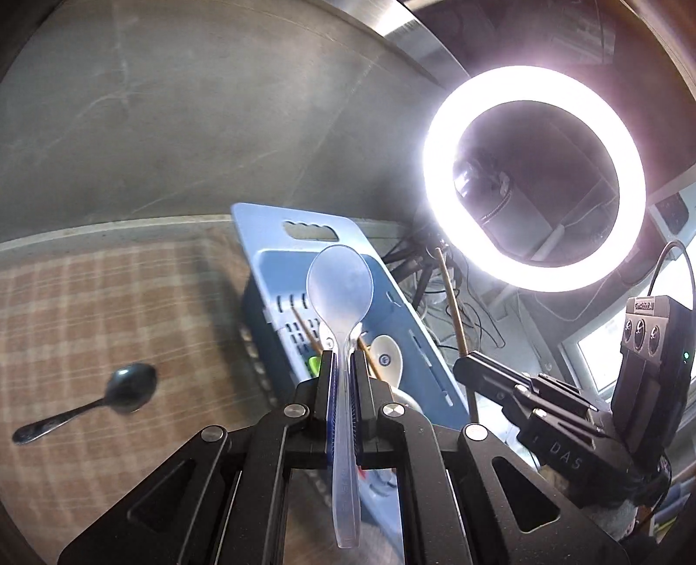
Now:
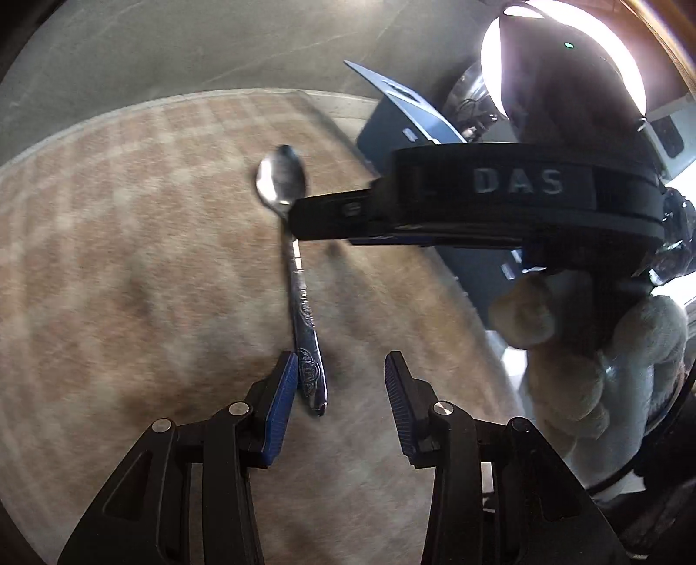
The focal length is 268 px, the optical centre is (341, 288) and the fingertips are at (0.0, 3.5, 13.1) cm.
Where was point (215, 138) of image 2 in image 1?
[94, 309]
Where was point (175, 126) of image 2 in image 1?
[73, 288]
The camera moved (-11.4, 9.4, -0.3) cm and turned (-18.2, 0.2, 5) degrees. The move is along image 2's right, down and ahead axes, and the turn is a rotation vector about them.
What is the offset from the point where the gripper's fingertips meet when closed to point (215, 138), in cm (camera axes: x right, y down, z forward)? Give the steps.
Same point in image 1: (94, 309)
Lens distortion: too large to triangulate
Estimated depth ~ 15.3 cm
Right of the camera ~ -9.0 cm
Down from the camera ~ -10.7 cm
Offset = (right, down, depth) - fingertips = (-9.0, -10.7, 15.3) - (0.0, 3.5, 13.1) = (-9.0, -14.2, 2.2) cm
Between the fingers? no
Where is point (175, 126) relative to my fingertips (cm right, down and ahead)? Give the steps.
Same point in image 1: (73, 288)
Lens distortion: too large to triangulate
Estimated depth ~ 14.1 cm
Right of the camera ~ -12.2 cm
Down from the camera ~ -11.9 cm
Offset = (right, down, depth) - fingertips = (-12.2, -11.9, 14.1) - (0.0, 3.5, 13.1) = (-12.2, -15.4, 1.0) cm
Between the fingers? no
